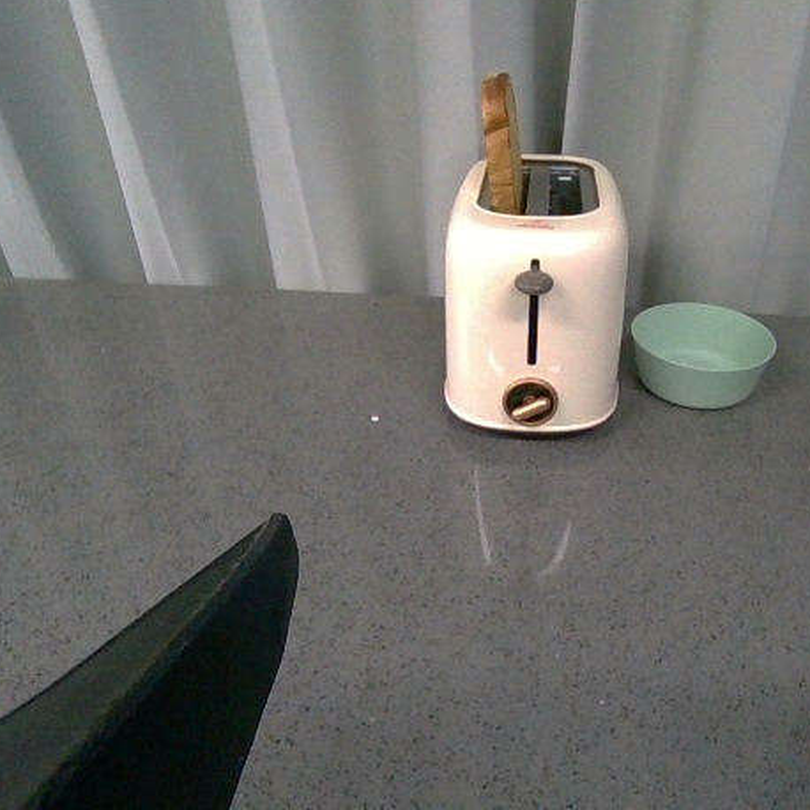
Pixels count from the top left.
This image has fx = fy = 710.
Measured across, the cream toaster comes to 12 centimeters.
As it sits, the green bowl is 5 centimeters tall.
